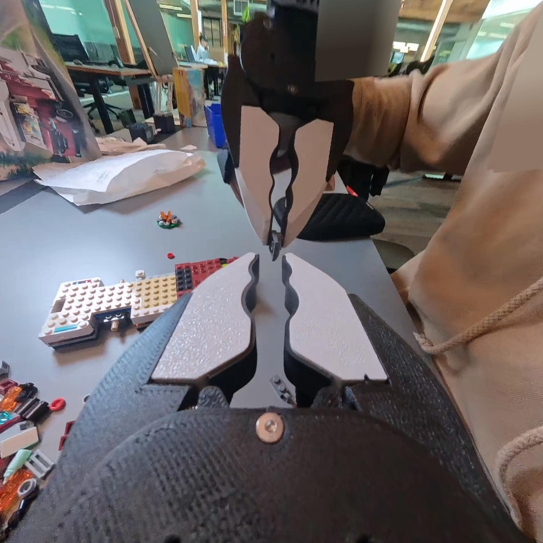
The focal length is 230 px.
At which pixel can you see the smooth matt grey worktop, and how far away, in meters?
(88, 235), 0.317 meters

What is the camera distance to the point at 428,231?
187.7 cm

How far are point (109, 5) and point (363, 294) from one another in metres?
5.958

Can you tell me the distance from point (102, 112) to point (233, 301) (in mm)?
3731

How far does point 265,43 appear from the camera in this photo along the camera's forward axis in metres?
0.147

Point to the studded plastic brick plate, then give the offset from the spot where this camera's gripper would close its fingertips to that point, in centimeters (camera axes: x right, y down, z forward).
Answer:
[117,296], offset (-14.5, 3.3, 7.2)

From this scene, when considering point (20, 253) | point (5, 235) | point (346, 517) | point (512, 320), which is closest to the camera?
point (346, 517)

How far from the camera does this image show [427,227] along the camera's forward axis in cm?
193.5

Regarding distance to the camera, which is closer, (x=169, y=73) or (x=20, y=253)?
(x=20, y=253)

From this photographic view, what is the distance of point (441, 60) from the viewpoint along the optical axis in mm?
4454

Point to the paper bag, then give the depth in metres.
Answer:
[117, 173], 0.360 metres

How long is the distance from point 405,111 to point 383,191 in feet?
8.143

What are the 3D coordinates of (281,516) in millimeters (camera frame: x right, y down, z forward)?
(2, 41, 38)

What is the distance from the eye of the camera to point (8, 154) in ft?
1.322

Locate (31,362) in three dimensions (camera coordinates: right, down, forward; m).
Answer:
(-0.197, 0.075, 0.187)

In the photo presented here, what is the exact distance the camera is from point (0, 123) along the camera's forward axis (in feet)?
1.249

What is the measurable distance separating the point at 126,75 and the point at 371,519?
3534 mm

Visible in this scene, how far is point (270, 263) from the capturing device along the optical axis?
0.303 metres

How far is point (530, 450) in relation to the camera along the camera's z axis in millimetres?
133

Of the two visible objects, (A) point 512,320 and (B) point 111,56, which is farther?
(B) point 111,56
